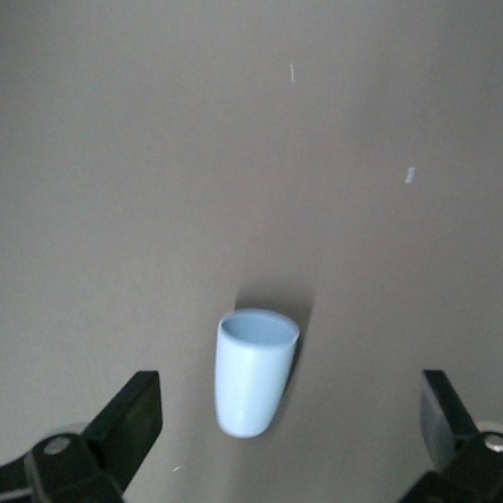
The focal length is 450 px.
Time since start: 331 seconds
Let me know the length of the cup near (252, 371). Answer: 0.136 m.
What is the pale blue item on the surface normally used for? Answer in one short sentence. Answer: It is normally used for holding drinks.
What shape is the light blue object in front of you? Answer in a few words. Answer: Roughly cylindrical, slightly tapered
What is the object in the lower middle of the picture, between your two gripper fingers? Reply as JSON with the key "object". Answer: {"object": "cup"}
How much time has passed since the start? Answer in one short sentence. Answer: 331 seconds have passed since the start.
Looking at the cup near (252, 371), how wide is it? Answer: 0.077 m.
